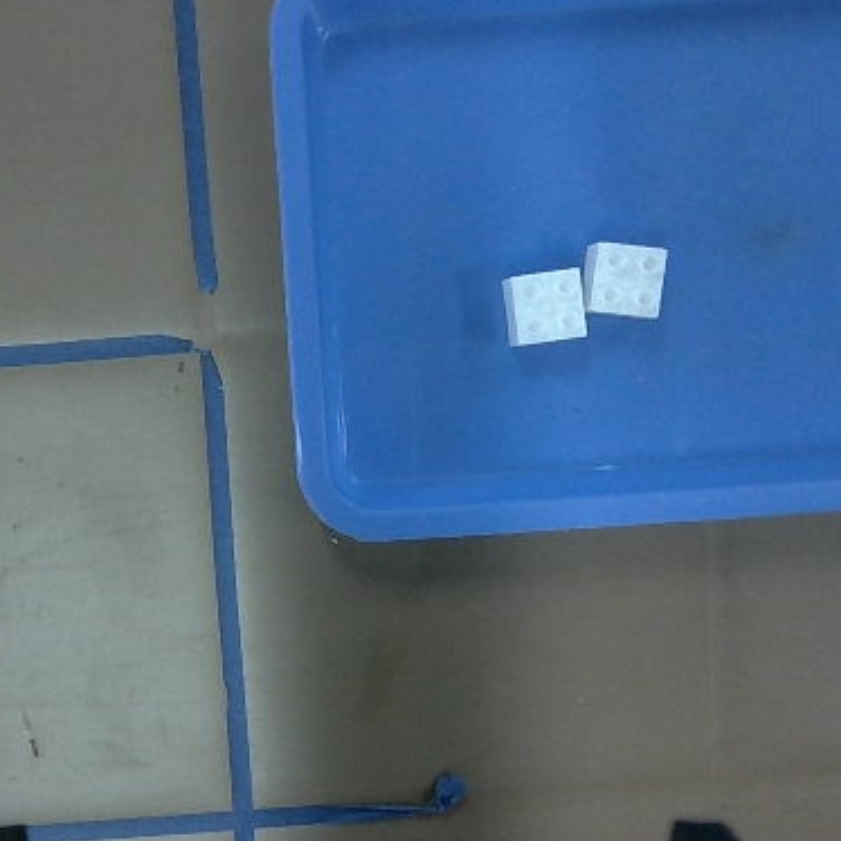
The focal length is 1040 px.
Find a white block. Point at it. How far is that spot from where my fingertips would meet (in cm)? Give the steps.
Where the fingertips would meet: at (354, 834), depth ≈ 16.0 cm
White block: at (545, 300), depth ≈ 48.3 cm
Ahead = object depth − fingertip depth = 48.3 − 16.0 = 32.3 cm
Right of the fingertips ≈ 11.3 cm
Down from the fingertips ≈ -13.2 cm
Distance = √(ahead² + right² + down²) = √(32.3² + 11.3² + (-13.2)²) = 36.7 cm
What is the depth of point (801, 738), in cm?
52.2
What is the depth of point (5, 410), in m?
0.510
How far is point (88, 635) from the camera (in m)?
0.519
